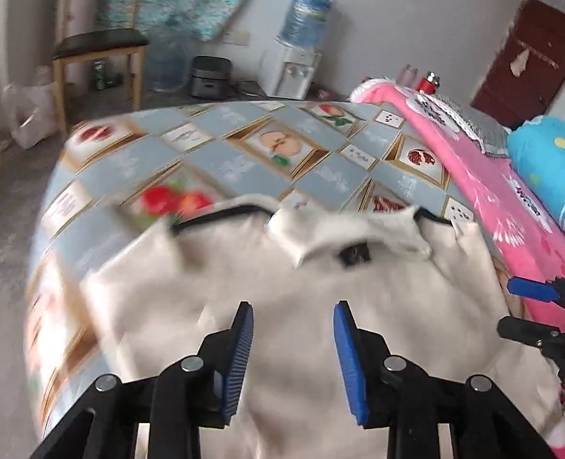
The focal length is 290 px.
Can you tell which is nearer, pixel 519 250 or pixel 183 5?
pixel 519 250

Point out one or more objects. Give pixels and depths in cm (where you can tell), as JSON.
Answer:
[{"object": "bin", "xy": [209, 77], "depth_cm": 135.9}, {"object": "blue pillow", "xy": [553, 164]}, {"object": "large cream garment", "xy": [411, 297], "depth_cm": 29.0}, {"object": "pink blanket", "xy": [506, 202], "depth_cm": 53.8}, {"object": "wooden chair", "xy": [102, 41], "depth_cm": 82.3}, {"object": "water dispenser", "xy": [299, 65]}]

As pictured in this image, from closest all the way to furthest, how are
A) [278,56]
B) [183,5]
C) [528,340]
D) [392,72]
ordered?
[528,340] < [183,5] < [278,56] < [392,72]

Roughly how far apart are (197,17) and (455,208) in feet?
5.531

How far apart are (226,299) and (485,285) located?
0.348 meters

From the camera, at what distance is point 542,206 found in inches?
28.11

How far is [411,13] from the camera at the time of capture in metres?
1.582

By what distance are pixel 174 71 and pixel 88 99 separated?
1.686ft

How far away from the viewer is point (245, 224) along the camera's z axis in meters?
0.293

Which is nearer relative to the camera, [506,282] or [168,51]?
[506,282]

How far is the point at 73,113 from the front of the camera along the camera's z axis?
1.100 m

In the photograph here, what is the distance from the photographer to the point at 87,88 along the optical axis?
1.229m

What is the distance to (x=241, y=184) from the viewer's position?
1.181 feet

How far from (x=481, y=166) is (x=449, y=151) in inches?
5.31

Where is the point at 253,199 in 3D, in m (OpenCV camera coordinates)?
(-0.030, -0.031, 0.297)

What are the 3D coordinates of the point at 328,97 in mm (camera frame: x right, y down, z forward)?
(323, -947, 1923)

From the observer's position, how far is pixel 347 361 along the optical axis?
0.286 feet

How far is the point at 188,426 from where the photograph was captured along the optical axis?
0.053 metres
